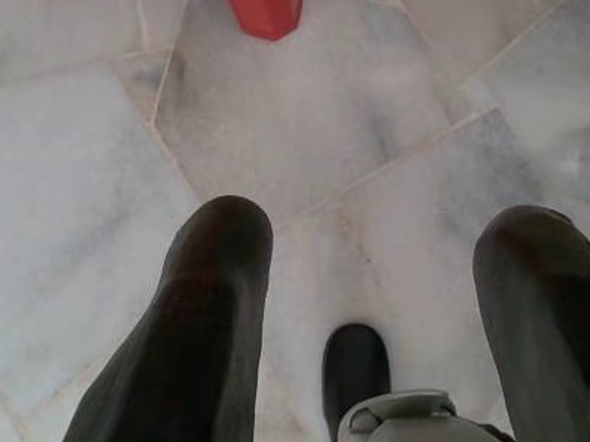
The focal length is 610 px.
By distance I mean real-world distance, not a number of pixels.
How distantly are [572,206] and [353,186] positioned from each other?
24.4 cm

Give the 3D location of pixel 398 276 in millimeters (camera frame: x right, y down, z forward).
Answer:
(112, 60, 653)

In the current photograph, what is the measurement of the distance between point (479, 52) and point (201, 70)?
1.030 feet

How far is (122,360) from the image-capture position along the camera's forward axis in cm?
7.1

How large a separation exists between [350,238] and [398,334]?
11.4 centimetres

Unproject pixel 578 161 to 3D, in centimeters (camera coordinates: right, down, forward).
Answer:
(31.7, -6.6, 65.7)

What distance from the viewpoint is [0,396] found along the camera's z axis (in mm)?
670

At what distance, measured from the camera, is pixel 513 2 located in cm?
67.8

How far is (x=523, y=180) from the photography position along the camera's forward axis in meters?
0.657

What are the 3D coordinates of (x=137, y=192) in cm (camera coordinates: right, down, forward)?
(-17.2, -3.1, 67.7)

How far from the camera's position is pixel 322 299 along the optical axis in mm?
655

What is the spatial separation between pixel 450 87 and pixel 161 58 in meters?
0.327

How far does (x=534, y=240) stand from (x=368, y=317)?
0.576 m

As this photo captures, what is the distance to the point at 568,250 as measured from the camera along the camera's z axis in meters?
0.081

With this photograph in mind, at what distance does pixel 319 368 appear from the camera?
0.648 m

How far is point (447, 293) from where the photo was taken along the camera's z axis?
0.649 m

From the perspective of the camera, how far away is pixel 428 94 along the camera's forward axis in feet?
2.203

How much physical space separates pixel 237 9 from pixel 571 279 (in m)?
0.612
